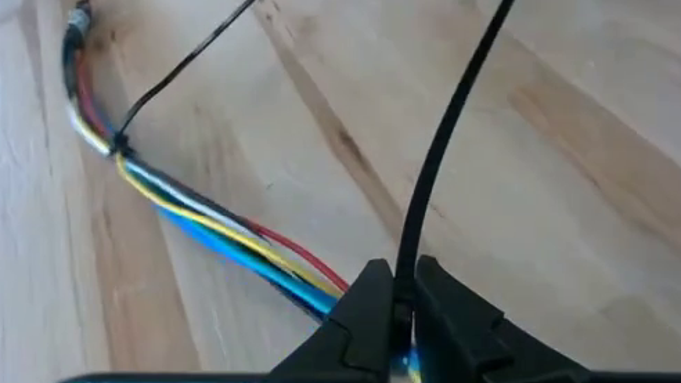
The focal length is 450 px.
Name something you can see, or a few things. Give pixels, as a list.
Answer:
- zip tie (449, 132)
- cables (213, 220)

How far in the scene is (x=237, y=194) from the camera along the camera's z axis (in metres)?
0.189

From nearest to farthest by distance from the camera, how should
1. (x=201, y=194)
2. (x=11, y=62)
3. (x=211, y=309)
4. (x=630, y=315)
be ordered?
(x=630, y=315), (x=211, y=309), (x=201, y=194), (x=11, y=62)

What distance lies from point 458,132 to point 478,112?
1.3 cm

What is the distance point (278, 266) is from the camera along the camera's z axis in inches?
6.10

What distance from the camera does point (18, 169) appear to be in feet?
0.756

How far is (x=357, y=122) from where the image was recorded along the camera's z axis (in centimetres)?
19.7

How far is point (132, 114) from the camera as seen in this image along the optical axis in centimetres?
23.6

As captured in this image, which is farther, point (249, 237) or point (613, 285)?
point (249, 237)

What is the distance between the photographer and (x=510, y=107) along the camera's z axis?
183 millimetres

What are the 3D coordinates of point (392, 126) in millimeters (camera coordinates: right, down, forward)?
(22, -28, 192)

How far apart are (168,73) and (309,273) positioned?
15.4 centimetres

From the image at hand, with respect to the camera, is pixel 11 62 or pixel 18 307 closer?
pixel 18 307

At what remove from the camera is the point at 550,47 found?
197 millimetres

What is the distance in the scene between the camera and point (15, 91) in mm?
272

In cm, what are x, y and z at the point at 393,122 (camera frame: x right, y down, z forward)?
(2.3, -3.0, 19.3)

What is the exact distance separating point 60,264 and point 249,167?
0.087 meters

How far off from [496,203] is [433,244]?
0.028m
